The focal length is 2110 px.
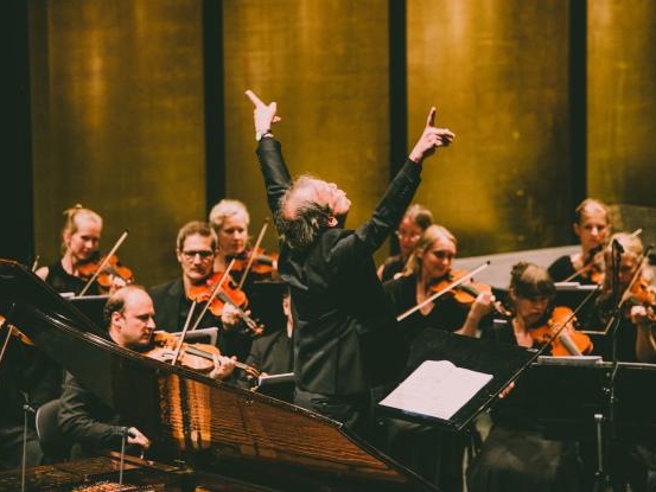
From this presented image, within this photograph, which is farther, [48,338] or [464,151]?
[464,151]

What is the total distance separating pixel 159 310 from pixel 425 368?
311 centimetres

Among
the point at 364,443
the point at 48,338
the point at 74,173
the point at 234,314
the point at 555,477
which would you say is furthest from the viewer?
the point at 74,173

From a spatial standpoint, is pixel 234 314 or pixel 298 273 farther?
pixel 234 314

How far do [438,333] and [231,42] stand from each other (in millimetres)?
6972

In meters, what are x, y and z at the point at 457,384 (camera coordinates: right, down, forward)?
(0.40, 0.43, 6.61)

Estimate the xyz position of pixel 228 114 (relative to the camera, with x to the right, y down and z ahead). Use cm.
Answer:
(-66, -87, 1401)

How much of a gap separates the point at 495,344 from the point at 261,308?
9.91ft

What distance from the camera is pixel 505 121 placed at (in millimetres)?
15261

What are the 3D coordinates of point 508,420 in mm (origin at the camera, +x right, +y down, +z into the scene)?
(712, 689, 8338)

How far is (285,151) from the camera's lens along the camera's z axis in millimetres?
14171

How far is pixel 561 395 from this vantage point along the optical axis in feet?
24.8

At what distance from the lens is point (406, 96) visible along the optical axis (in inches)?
577

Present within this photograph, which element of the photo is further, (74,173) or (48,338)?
(74,173)

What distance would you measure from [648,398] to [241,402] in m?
2.76

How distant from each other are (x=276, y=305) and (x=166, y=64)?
426cm

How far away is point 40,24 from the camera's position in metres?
13.0

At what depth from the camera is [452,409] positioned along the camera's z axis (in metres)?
6.29

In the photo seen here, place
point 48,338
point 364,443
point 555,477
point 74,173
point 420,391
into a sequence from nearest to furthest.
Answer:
point 364,443, point 48,338, point 420,391, point 555,477, point 74,173

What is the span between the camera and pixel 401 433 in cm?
876

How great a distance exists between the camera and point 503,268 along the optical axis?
14558 millimetres

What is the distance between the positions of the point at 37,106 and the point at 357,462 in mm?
8399

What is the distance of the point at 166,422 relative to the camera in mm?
5573
